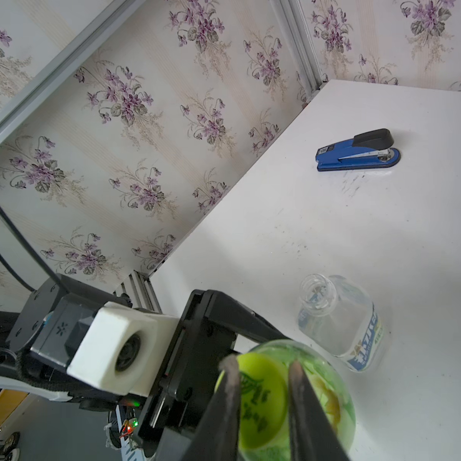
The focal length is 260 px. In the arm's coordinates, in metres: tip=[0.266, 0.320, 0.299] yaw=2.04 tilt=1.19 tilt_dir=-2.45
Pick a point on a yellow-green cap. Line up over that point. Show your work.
Yellow-green cap: pixel (261, 402)
Where the gripper would land: (264, 378)
Offset right in the picture ≈ -0.001 m
Offset up in the picture ≈ -0.007 m
Picture right, in the arm's axes = (cos(yaw), sin(yaw)) = (cos(2.04), sin(2.04)) = (-0.452, 0.892)
Picture up, in the arm's axes = (-sin(yaw), cos(yaw)) = (-0.892, -0.452)
Move = offset right × picture right + offset up × picture up = -0.001 × (-0.452, 0.892) + (-0.007) × (-0.892, -0.452) = (0.007, 0.002) m
Target = tip + move = (0.266, 0.320) + (0.007, 0.002) = (0.273, 0.322) m
Length of the move = √(0.007² + 0.002²) = 0.007 m
Lined up already (within 0.02 m)? 0.007 < 0.02, so yes
